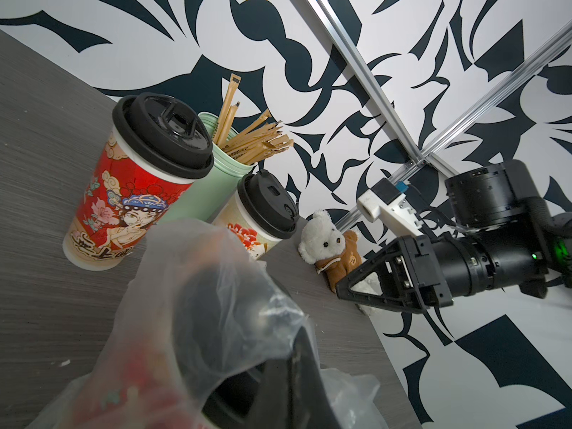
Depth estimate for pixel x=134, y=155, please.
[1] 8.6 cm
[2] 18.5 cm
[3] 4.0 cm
2
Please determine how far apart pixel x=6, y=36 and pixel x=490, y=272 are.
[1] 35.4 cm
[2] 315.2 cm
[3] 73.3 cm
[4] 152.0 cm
3
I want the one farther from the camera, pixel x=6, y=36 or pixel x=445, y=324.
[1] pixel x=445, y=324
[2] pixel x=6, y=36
1
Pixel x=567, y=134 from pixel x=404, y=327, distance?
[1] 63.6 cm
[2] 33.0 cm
1
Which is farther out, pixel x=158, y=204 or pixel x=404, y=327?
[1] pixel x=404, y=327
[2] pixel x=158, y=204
1
